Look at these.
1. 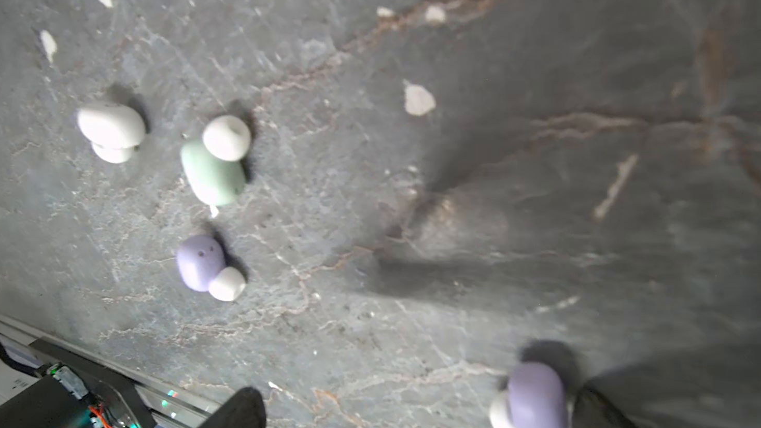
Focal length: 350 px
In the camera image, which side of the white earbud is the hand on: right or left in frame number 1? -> right
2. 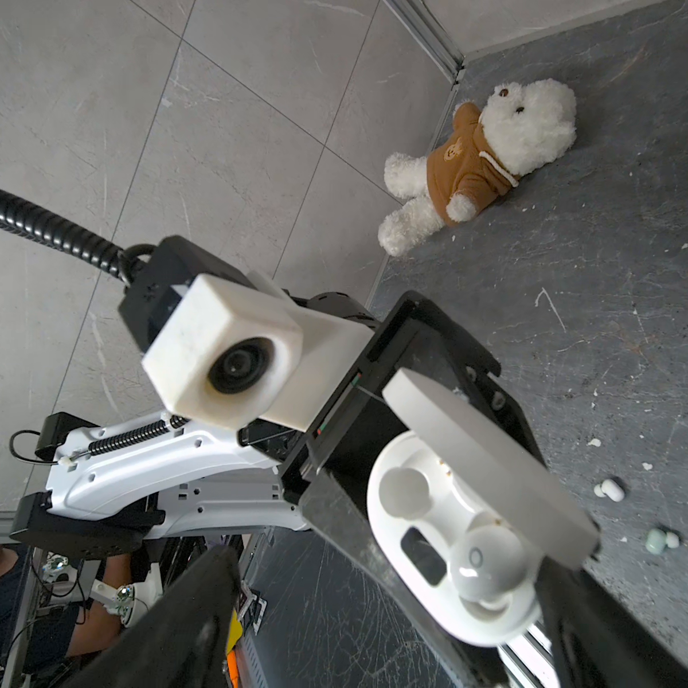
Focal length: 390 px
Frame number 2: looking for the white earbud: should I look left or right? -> right
